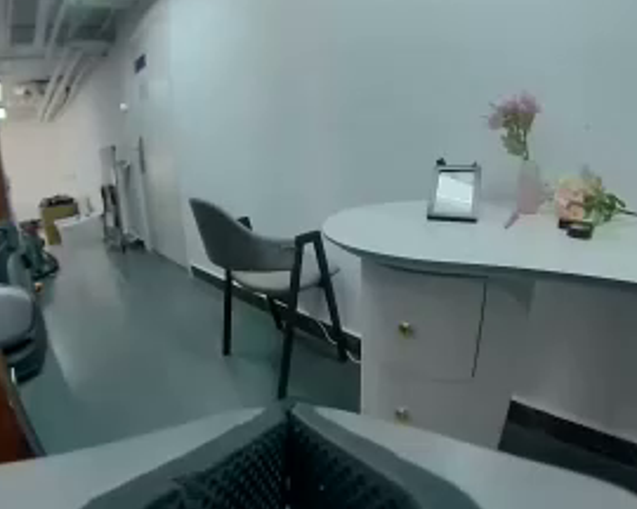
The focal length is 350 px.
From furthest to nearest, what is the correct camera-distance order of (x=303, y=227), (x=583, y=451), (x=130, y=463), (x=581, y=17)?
(x=303, y=227)
(x=583, y=451)
(x=581, y=17)
(x=130, y=463)

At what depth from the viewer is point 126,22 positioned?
9.355 ft

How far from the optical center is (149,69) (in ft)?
8.67

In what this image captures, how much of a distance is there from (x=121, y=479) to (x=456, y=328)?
69.3cm

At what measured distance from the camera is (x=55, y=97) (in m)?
3.50

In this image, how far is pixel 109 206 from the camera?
371.5cm

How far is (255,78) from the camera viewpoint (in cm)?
170.8

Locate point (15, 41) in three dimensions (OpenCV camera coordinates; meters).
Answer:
(-3.287, -2.291, 2.687)

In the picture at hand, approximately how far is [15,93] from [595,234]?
540.4 centimetres

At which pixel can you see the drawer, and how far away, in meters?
(444, 314), 0.670 meters

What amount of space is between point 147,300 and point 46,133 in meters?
3.13

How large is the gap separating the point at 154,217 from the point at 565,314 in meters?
3.41

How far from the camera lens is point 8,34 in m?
2.42

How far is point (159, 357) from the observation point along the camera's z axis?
1732 millimetres

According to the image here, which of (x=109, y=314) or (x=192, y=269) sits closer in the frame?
(x=109, y=314)

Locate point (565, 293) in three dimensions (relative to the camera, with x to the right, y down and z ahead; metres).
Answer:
(0.723, 0.123, 0.950)

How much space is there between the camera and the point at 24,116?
3.41 meters

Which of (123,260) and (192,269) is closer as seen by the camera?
(192,269)
